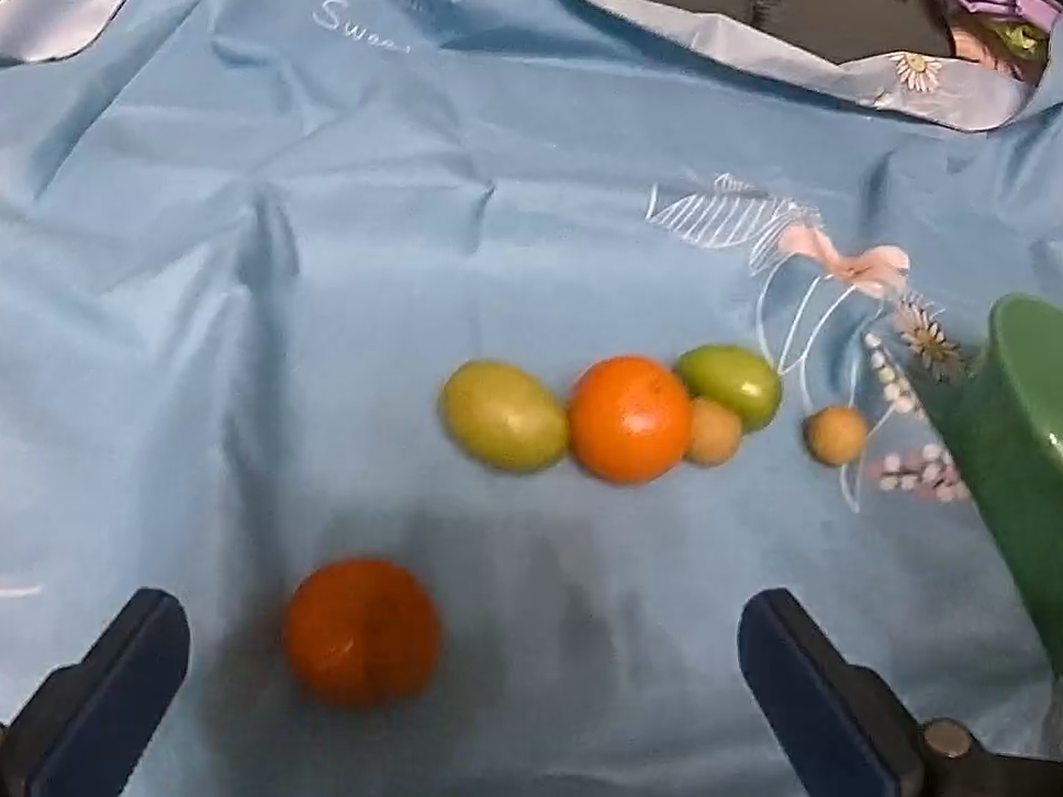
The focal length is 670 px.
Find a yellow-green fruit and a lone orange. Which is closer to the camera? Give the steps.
Yellow-green fruit: at (505, 414), depth ≈ 22.1 cm
Lone orange: at (362, 644), depth ≈ 15.8 cm
Comparison: 15.8 < 22.1
Answer: lone orange
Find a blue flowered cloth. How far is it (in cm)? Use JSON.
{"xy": [250, 260], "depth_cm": 24.5}
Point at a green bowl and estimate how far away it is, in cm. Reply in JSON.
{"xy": [1041, 480], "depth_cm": 18.7}
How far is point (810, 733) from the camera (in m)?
0.078
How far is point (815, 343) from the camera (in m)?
0.299
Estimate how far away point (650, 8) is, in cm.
50.5
